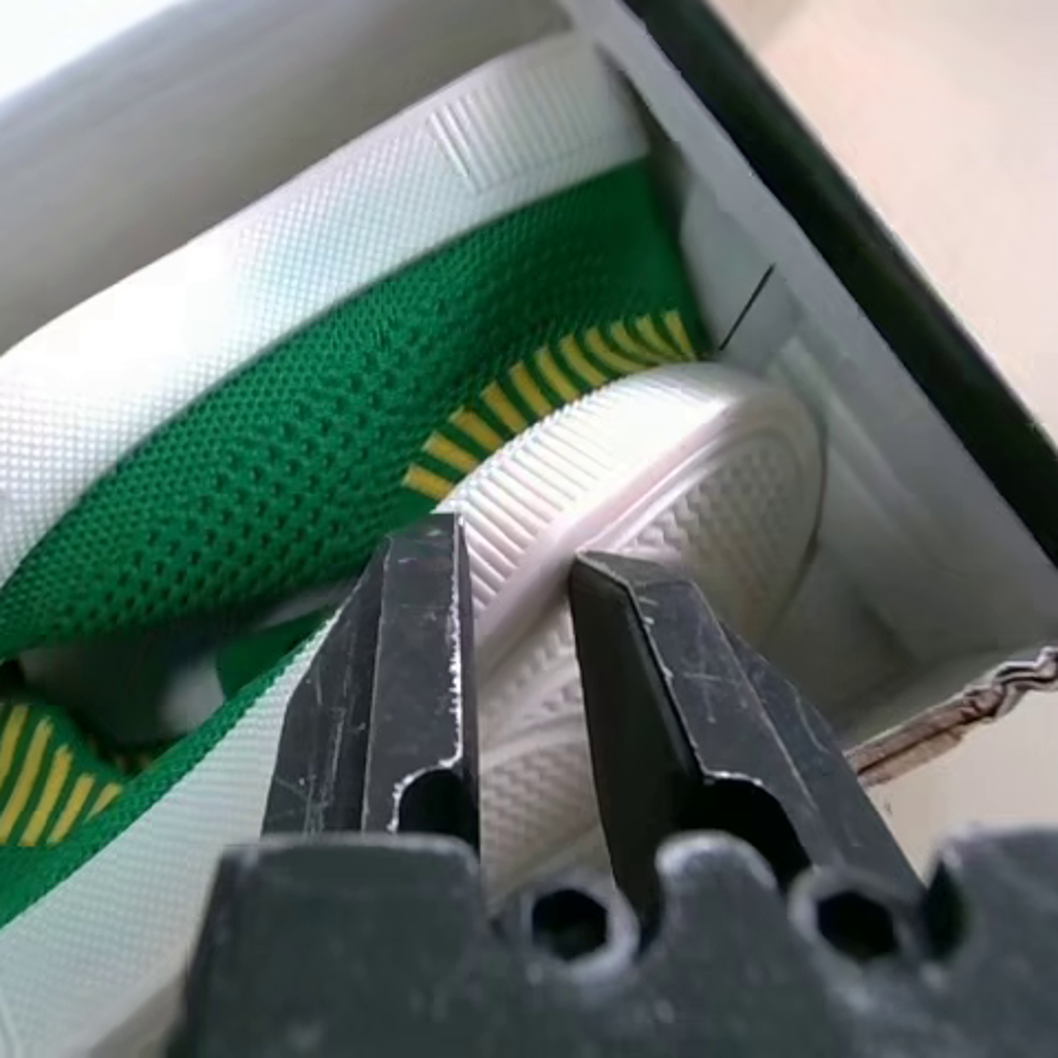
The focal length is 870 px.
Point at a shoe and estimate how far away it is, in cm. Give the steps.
Location: (197, 446)
Endpoints: (127, 280), (310, 584)
Span in pixels = √((310 − 127)² + (584 − 280)²) = 355 px
True span ≈ 4.9 cm
Distance from the camera = focal length × true span ÷ span in pixels = 870 × 4.9 ÷ 355 = 12.0 cm
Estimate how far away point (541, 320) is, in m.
0.136
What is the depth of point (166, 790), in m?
0.106
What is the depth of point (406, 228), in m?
0.126
